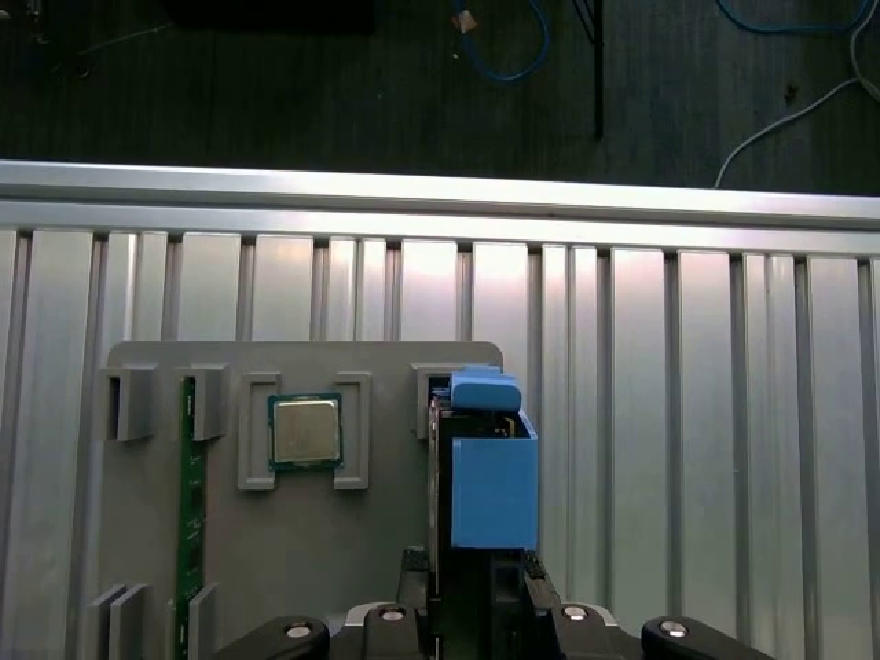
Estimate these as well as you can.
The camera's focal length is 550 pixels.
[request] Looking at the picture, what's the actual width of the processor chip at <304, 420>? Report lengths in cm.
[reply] 3.5 cm.
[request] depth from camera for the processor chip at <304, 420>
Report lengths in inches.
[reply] 10.6 in.
